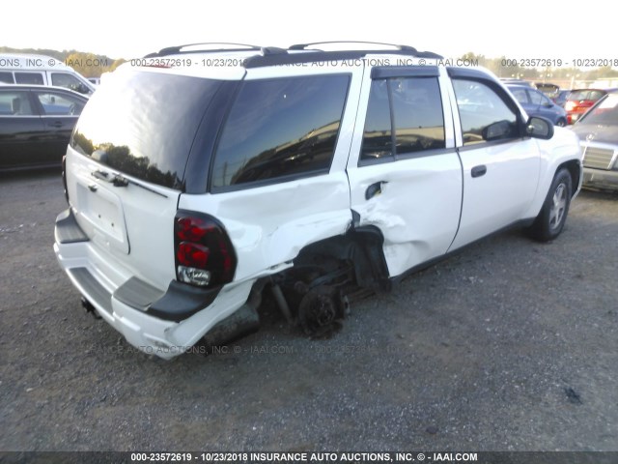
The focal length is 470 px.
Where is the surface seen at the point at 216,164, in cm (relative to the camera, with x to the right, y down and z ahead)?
(-45, -33, 230)

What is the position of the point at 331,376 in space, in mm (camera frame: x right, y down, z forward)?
(136, 864, 2816)

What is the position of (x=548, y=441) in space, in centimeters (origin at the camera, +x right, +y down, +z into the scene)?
(119, 104, 234)

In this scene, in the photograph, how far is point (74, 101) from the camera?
840cm

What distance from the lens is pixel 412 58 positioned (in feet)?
10.8

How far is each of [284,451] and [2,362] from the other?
190 centimetres

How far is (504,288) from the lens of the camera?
390 cm

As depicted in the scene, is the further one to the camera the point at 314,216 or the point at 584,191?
the point at 584,191

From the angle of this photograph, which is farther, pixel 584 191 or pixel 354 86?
pixel 584 191

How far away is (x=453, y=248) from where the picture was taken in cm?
377

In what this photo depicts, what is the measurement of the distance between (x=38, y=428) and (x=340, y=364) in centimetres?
167

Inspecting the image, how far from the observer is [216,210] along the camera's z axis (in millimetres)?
2285

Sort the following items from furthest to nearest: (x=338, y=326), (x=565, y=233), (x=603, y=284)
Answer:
1. (x=565, y=233)
2. (x=603, y=284)
3. (x=338, y=326)

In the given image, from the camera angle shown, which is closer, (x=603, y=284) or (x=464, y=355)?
(x=464, y=355)

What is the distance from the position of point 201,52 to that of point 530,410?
2.94 metres

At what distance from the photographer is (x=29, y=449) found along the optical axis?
230 cm

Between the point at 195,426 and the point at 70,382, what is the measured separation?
87 centimetres

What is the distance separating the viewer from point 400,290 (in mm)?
3846

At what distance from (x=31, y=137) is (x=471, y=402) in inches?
306

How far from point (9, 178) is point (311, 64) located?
23.7ft

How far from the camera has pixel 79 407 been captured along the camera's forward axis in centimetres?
256

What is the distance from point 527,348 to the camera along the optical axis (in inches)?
121

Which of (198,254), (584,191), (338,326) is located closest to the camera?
(198,254)
